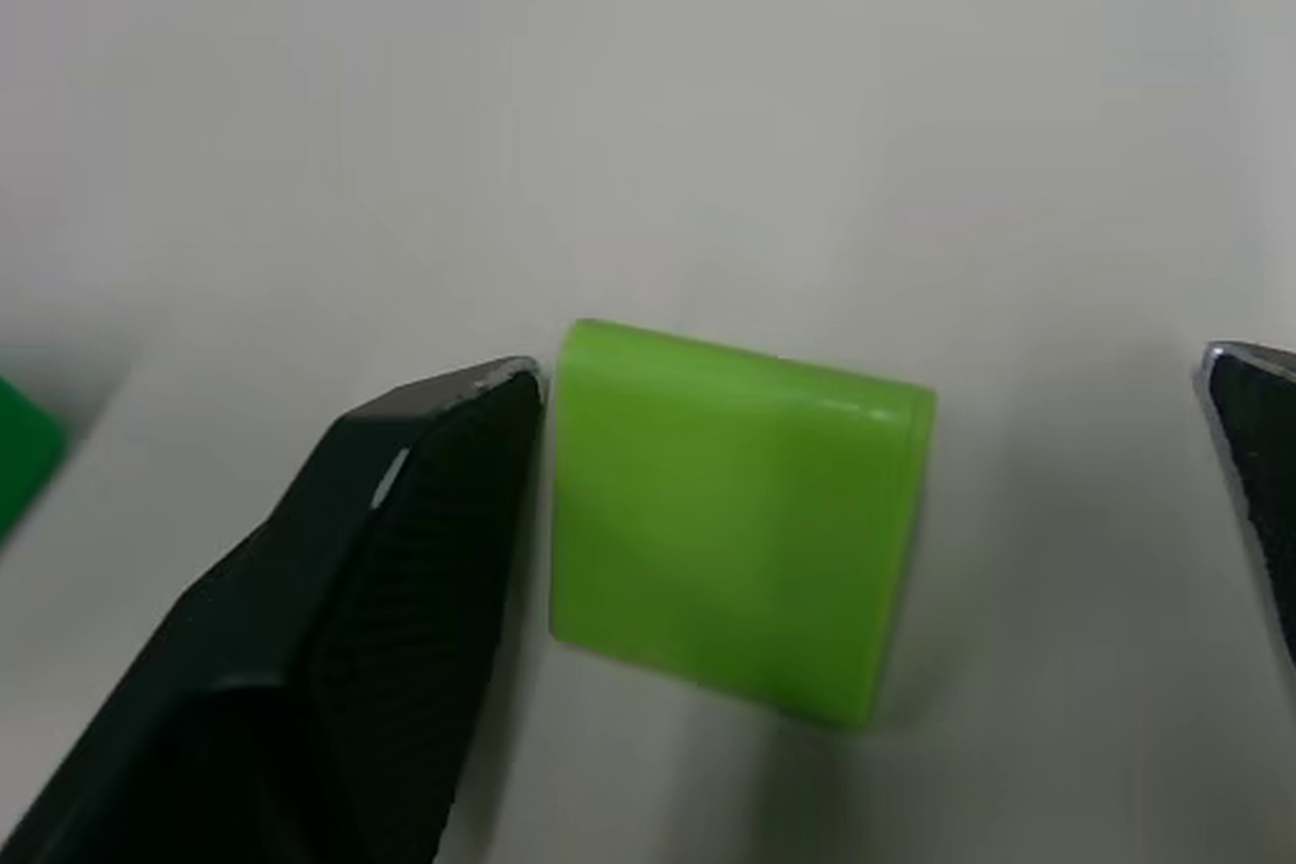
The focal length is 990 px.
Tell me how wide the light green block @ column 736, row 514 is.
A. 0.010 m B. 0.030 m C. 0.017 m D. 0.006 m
B.
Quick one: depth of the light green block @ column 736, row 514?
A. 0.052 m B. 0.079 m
B.
